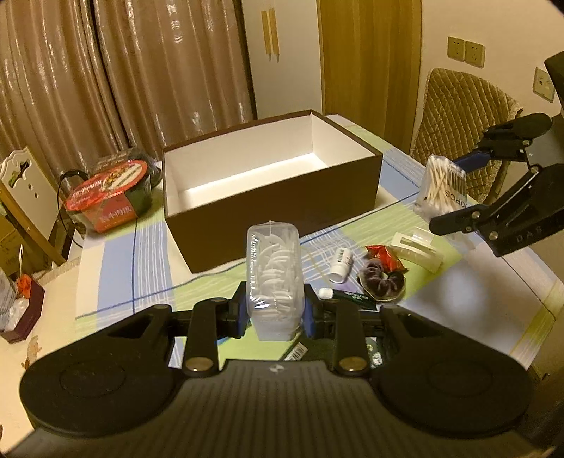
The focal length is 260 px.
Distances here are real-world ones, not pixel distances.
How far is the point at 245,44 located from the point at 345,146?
1195 mm

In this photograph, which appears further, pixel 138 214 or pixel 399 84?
pixel 399 84

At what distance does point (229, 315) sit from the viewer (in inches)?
4.01

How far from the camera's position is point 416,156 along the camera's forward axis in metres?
0.985

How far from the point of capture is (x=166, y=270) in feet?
1.308

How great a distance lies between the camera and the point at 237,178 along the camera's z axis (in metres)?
0.572

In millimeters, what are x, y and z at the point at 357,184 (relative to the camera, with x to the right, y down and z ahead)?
(127, -64, 399)

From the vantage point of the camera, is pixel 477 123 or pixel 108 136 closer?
pixel 477 123

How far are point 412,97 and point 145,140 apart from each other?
1461 mm

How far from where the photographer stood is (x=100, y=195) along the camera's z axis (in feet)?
1.381

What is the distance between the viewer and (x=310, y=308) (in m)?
0.110

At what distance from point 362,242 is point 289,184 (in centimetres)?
15.1

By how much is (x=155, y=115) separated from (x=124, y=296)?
1306mm

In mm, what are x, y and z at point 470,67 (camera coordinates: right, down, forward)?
(695, -566, 614)

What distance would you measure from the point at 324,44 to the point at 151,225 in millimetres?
719

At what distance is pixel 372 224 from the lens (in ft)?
1.411

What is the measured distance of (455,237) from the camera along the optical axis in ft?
0.562

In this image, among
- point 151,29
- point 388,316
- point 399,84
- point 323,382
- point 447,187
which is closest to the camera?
point 323,382

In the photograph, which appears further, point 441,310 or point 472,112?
point 472,112

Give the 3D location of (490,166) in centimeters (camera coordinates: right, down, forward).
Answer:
(72.1, -19.7, 65.3)

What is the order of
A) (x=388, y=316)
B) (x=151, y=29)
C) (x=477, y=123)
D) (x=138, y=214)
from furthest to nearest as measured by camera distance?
1. (x=151, y=29)
2. (x=477, y=123)
3. (x=138, y=214)
4. (x=388, y=316)

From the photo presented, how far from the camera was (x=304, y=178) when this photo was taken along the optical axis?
35.2cm

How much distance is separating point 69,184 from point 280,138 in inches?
58.70
